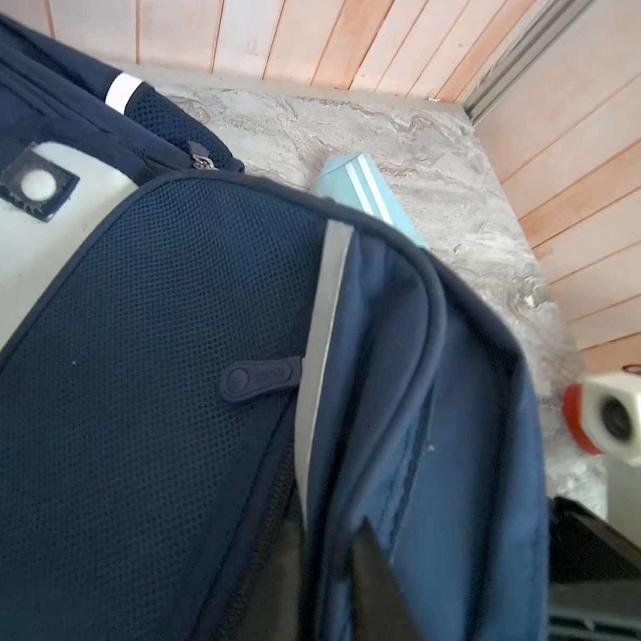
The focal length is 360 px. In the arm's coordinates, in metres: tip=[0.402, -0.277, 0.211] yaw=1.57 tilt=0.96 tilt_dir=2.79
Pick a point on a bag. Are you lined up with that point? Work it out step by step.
Bag: at (145, 359)
Spot straight below the gripper: (322, 537)
Offset right in the image: about -0.051 m
Offset up in the image: about 0.055 m
Image right, in the arm's axes = (cos(yaw), sin(yaw)) = (cos(1.57), sin(1.57)) = (0.001, 1.000)
Image up, in the arm's axes = (-sin(yaw), cos(yaw)) = (-1.000, 0.001)
Move = offset right * image right + offset up * image up = -0.051 * (0.001, 1.000) + 0.055 * (-1.000, 0.001) = (-0.055, -0.051) m
New position = tip + move = (0.402, -0.277) + (-0.055, -0.051) = (0.347, -0.328) m
Length of the move = sqrt((-0.055)^2 + (-0.051)^2) = 0.075 m
Lined up (within 0.02 m)? 0.075 >= 0.02, so no
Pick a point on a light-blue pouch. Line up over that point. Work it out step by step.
Light-blue pouch: at (351, 181)
Spot straight below the gripper: (322, 537)
Offset right in the image: about 0.100 m
Offset up in the image: about 0.279 m
Image right, in the arm's axes = (cos(yaw), sin(yaw)) = (cos(1.57), sin(1.57)) = (0.001, 1.000)
Image up, in the arm's axes = (-sin(yaw), cos(yaw)) = (-1.000, 0.001)
Move = offset right * image right + offset up * image up = 0.100 * (0.001, 1.000) + 0.279 * (-1.000, 0.001) = (-0.279, 0.100) m
New position = tip + move = (0.402, -0.277) + (-0.279, 0.100) = (0.123, -0.177) m
Length of the move = sqrt((-0.279)^2 + 0.100^2) = 0.296 m
Already lined up (within 0.02 m)? 0.296 >= 0.02, so no
